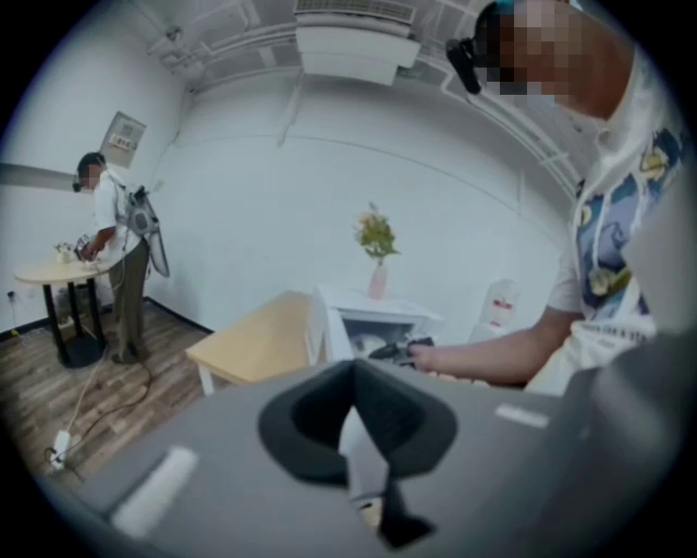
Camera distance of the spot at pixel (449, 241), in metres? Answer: approximately 1.328 m
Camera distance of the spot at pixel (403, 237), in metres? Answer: approximately 1.321 m
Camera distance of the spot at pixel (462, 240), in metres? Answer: approximately 1.329 m
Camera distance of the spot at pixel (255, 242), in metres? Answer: approximately 1.316 m
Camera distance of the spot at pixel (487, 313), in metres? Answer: approximately 1.346 m
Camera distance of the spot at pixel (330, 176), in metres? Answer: approximately 1.265 m
